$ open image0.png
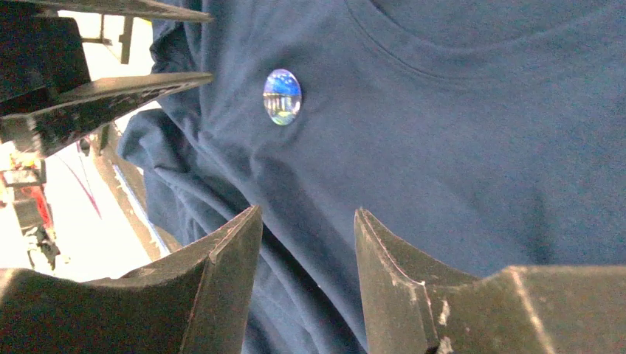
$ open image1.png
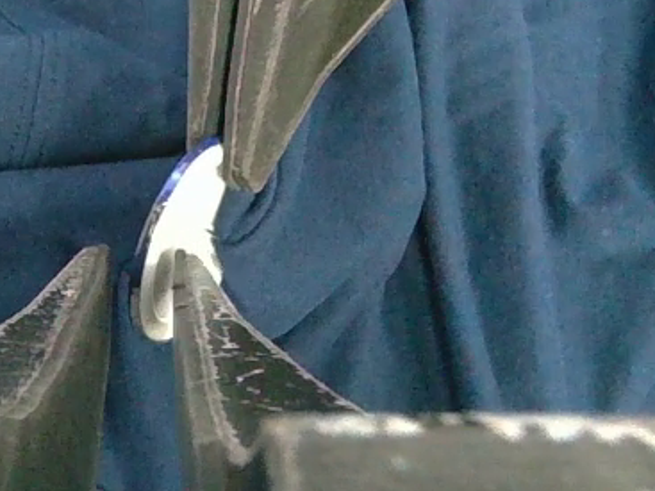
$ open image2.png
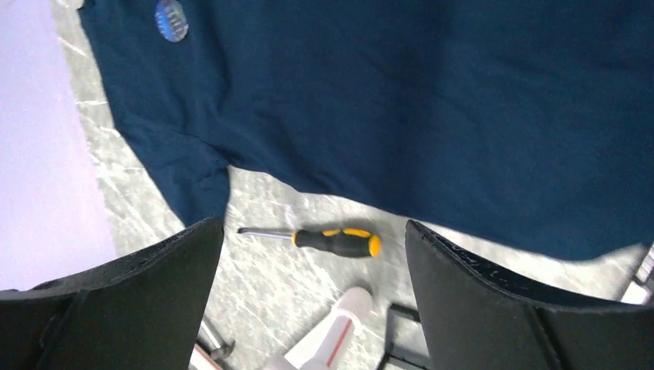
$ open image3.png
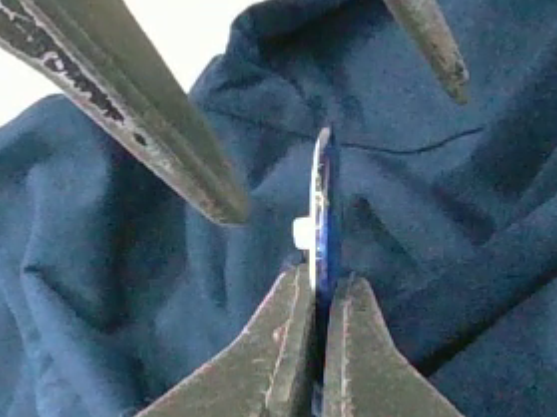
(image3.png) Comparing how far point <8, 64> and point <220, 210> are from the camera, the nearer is point <220, 210>.
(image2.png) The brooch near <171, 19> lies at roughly 0.358 m from the camera.
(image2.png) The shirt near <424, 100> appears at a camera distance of 0.265 m.
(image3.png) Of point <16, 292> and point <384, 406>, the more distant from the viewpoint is point <16, 292>.
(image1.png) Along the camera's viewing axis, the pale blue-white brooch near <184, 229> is 0.147 m out.
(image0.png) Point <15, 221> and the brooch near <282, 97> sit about 0.979 m from each other.
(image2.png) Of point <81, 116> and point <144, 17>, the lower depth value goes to point <144, 17>.
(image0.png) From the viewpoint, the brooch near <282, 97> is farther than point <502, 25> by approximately 0.101 m.
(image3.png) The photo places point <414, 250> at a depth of 0.209 m.
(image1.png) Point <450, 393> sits 0.248 m from the camera.
